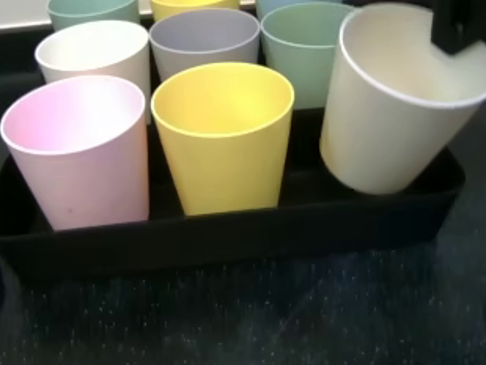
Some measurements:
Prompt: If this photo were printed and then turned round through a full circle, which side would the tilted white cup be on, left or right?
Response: Right.

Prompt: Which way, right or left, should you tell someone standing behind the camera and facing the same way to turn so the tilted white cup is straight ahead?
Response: Right.

